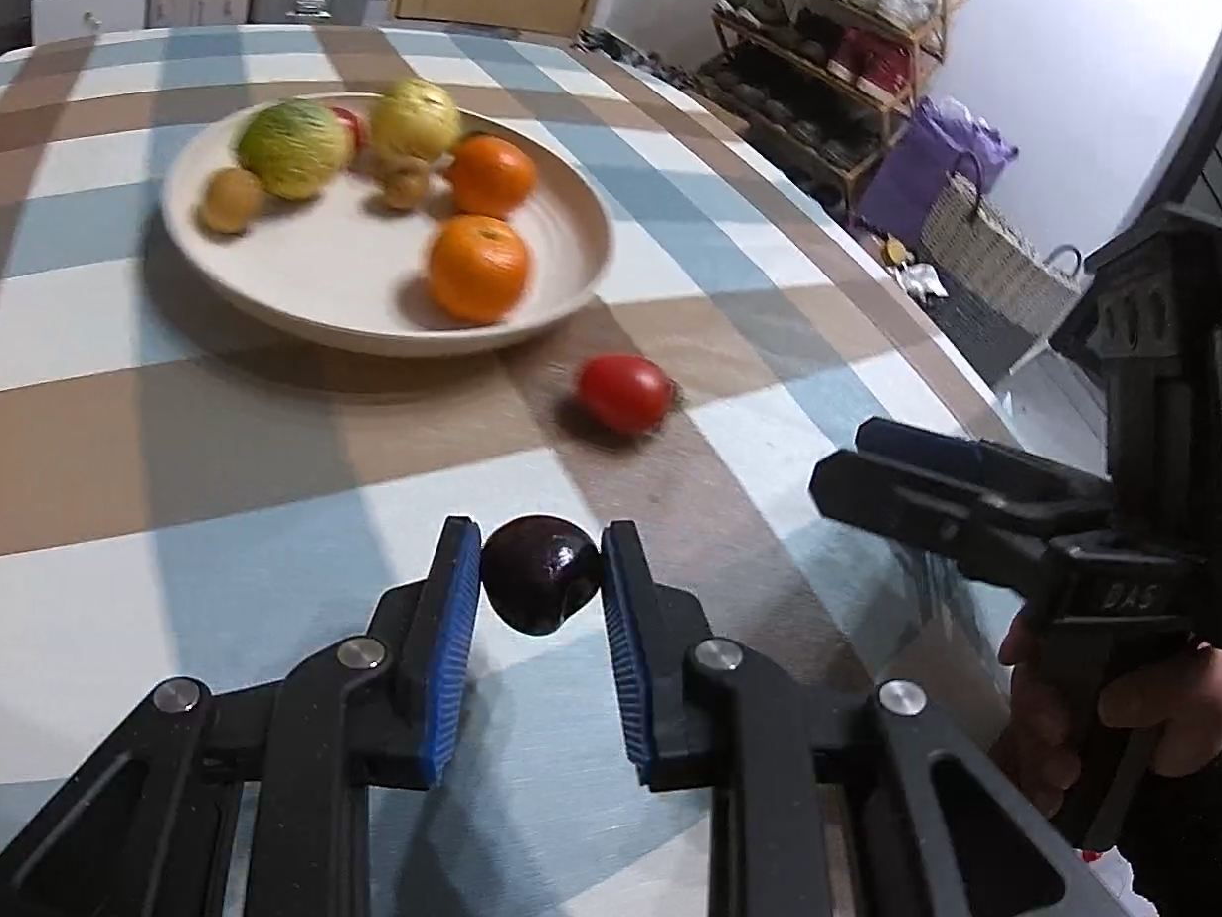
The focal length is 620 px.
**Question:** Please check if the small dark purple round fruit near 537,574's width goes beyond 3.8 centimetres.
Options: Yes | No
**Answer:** No

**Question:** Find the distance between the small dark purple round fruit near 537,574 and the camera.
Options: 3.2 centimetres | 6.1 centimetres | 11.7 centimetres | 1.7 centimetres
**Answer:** 11.7 centimetres

